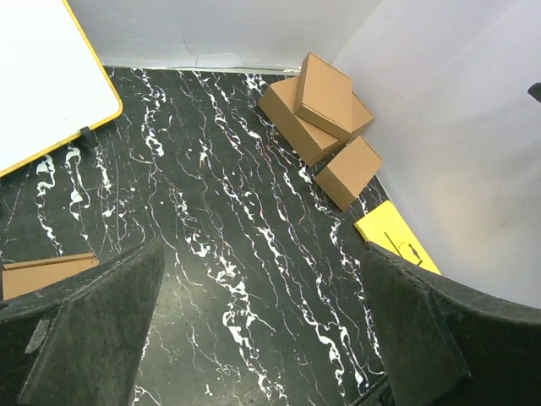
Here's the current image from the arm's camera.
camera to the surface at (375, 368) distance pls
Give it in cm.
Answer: It's 58.7 centimetres away.
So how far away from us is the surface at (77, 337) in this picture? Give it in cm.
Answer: Close to 8.1 centimetres.
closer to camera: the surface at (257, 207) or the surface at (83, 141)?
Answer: The surface at (83, 141) sits closer.
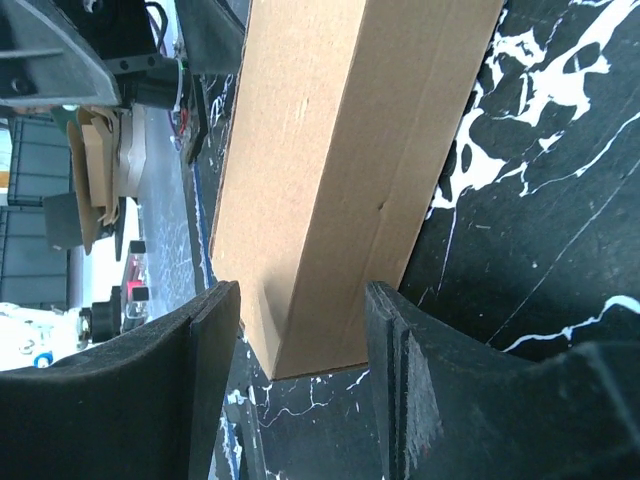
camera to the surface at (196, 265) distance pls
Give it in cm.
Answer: It's 45.1 centimetres away.
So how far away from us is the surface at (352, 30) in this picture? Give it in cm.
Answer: Close to 11.1 centimetres.
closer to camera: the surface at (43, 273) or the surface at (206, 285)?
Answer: The surface at (206, 285) sits closer.
